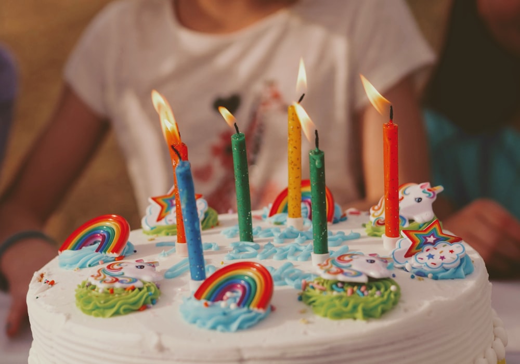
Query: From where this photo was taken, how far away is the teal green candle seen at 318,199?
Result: approximately 507mm
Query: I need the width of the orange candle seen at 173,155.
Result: approximately 8mm
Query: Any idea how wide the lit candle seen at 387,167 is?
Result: approximately 6mm
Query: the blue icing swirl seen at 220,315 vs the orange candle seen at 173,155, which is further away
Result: the orange candle
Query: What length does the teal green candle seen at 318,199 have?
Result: approximately 60mm
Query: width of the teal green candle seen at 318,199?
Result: approximately 7mm
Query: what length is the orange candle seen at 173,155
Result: approximately 87mm
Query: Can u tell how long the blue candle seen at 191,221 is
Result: approximately 56mm
